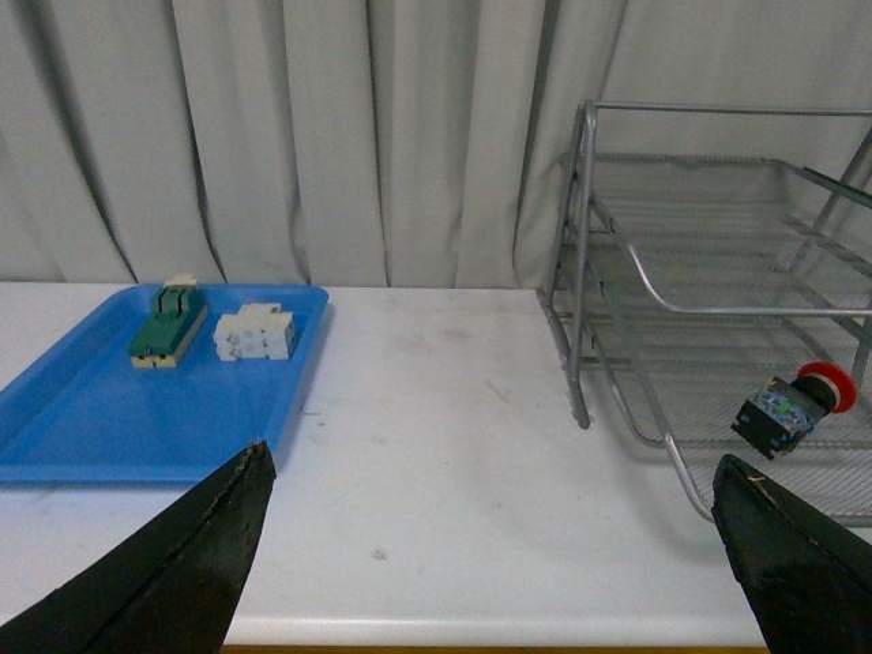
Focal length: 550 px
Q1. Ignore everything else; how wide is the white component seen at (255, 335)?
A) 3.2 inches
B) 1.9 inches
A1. A)

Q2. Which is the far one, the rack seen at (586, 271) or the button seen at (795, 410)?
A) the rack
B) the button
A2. A)

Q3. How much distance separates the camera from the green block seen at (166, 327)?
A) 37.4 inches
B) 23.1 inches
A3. B)

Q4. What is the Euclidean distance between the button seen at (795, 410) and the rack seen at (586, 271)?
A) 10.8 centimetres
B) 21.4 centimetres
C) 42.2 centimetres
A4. B)

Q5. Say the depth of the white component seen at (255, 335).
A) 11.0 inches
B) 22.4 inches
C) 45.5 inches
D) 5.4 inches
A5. B)

